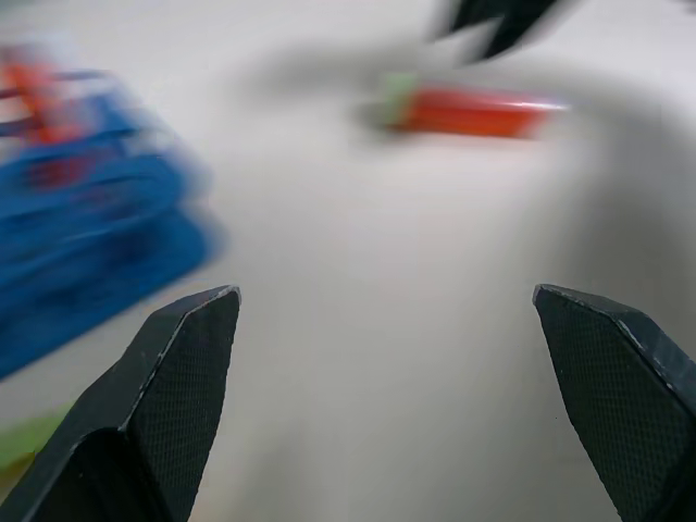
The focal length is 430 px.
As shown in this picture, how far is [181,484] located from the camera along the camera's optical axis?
0.066 metres

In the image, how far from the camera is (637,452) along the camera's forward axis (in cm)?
6.5

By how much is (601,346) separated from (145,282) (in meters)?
0.175

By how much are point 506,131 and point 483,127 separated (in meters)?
0.015

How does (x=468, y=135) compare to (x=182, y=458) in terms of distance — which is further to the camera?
(x=468, y=135)

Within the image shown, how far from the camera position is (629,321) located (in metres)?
0.071

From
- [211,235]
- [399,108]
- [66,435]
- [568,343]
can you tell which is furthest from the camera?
[399,108]

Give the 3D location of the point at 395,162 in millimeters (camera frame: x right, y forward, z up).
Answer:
(28, 258, 60)

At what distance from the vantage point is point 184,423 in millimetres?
68

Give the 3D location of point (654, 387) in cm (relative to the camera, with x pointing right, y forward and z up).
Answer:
(4.4, 6.2, -1.8)

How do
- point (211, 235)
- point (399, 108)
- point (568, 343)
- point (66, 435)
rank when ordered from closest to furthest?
point (66, 435) < point (568, 343) < point (211, 235) < point (399, 108)

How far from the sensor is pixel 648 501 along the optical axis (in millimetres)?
63

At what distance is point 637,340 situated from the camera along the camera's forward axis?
0.067 m

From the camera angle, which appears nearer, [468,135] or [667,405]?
[667,405]

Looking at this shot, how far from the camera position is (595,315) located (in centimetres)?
7.7

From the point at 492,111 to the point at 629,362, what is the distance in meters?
0.240

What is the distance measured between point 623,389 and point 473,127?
0.239 m

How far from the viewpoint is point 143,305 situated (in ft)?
0.614

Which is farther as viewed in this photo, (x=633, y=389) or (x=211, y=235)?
(x=211, y=235)

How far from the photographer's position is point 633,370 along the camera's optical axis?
0.218 feet

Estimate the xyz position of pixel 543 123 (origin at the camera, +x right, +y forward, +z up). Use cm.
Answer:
(13.1, 28.9, 9.3)

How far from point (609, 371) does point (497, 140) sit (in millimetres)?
233
